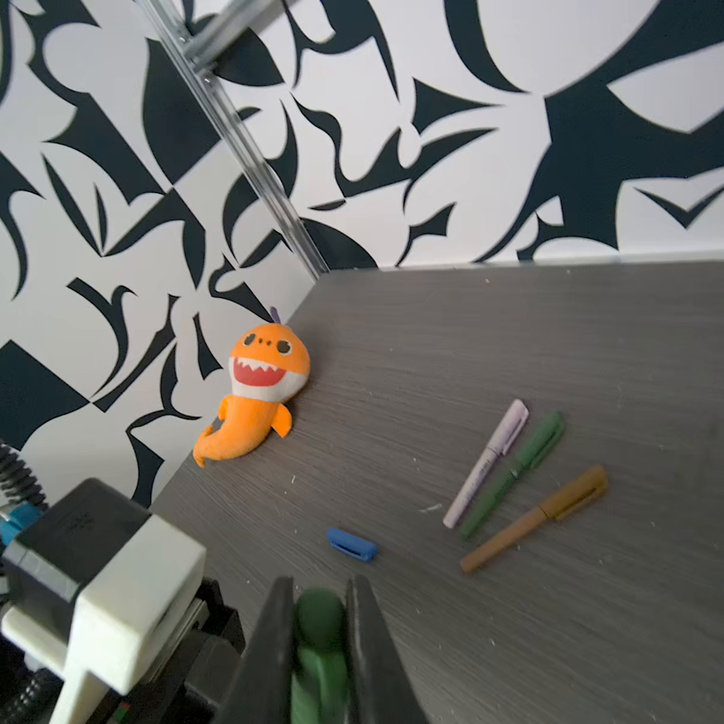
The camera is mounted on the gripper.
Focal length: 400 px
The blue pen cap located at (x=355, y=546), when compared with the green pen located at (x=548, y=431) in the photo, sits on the left.
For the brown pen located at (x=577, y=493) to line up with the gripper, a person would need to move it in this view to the left.
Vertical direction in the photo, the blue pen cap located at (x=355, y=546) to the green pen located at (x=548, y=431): up.
